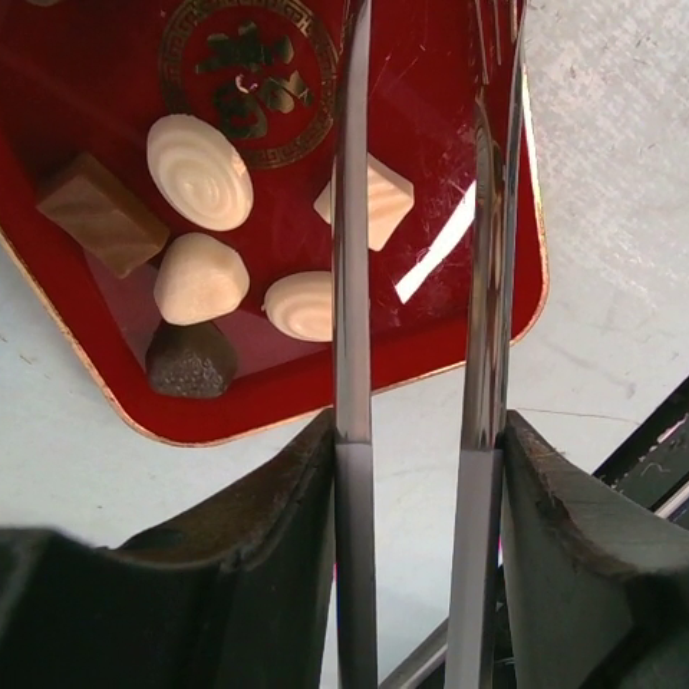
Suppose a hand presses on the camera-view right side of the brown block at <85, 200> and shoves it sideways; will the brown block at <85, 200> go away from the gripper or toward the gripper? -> away from the gripper
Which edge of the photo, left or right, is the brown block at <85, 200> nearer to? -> left
